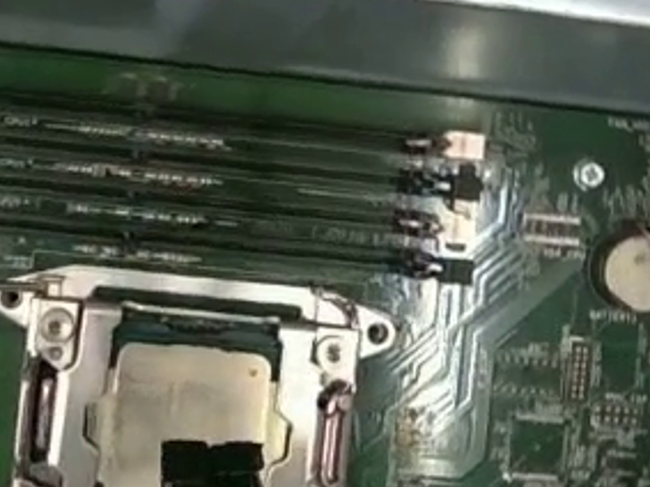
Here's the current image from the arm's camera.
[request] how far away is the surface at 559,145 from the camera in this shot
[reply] Looks like 9.9 inches.
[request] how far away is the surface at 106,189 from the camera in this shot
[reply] Looks like 8.8 inches.
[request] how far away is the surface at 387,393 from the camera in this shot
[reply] Looks like 9.7 inches.
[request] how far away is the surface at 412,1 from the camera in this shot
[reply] Looks like 3.5 inches.
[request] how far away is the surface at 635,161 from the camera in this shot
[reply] Looks like 10.1 inches.
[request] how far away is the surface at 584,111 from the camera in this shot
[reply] Looks like 9.7 inches.
